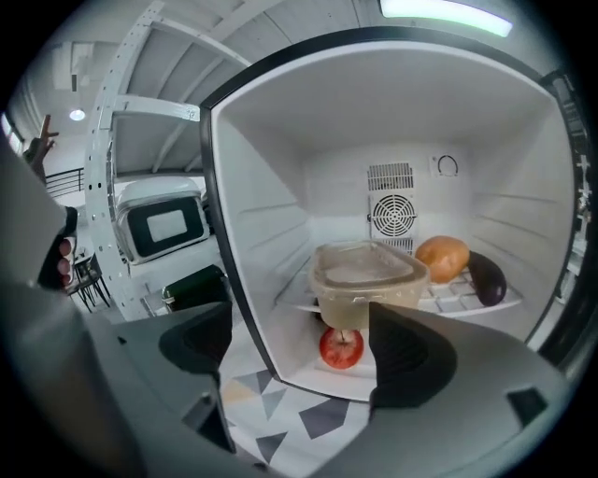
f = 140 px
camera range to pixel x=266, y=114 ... 13 cm
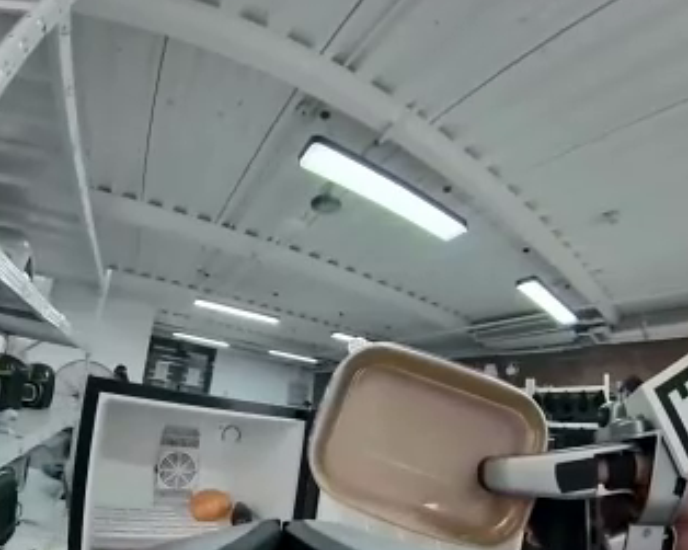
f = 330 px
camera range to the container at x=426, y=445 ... 21 cm
